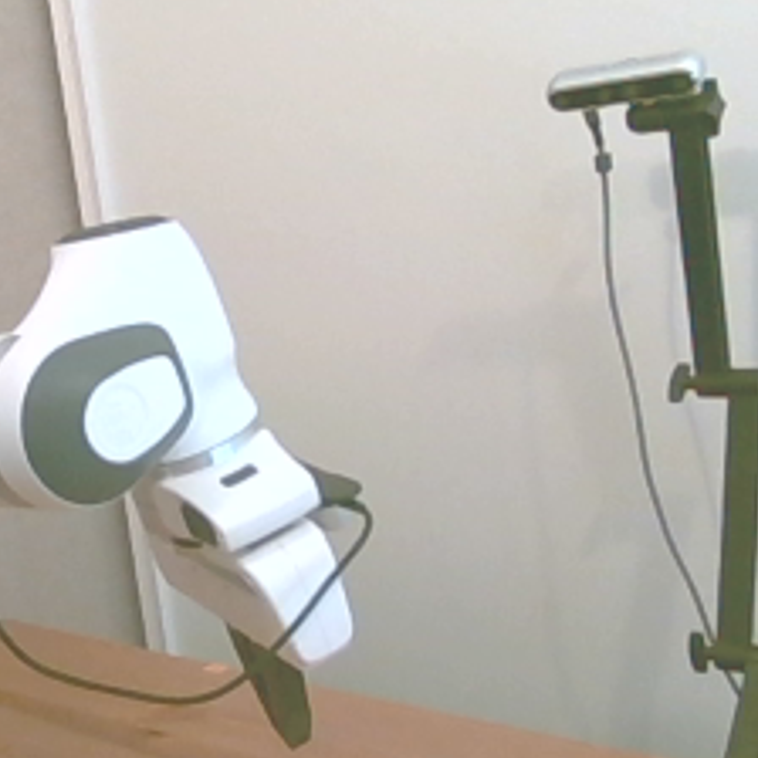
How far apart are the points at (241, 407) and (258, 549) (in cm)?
8.5
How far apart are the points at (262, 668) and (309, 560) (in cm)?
12.5
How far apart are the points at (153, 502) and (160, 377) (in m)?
0.10
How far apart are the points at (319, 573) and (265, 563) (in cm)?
3.1
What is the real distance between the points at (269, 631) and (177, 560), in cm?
11.8
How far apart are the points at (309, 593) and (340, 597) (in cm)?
1.9
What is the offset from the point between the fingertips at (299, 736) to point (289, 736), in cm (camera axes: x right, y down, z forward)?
-0.7, -0.3, -1.4
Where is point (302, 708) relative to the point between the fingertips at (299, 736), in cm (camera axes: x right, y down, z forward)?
0.1, -2.0, -1.6
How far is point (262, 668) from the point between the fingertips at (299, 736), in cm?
6.4
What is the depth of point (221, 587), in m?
0.80
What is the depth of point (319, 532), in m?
0.73
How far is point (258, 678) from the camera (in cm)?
84.2
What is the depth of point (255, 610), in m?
0.77
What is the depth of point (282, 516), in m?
0.72
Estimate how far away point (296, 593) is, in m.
0.72
